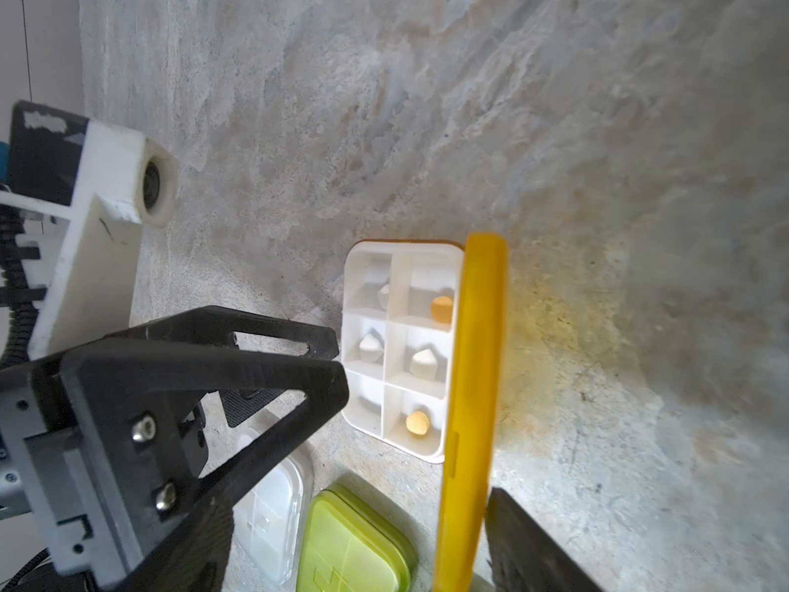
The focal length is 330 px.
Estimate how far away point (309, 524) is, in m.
0.209
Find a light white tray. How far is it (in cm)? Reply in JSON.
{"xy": [421, 268], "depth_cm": 16.6}
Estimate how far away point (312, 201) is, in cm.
21.0
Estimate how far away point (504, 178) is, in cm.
14.0
